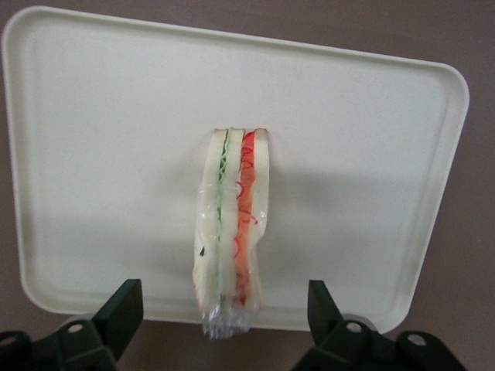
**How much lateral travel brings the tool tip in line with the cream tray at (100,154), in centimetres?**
left by 11.5

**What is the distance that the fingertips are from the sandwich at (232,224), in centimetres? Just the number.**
5.3

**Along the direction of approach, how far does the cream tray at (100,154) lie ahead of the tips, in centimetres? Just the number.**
10.5

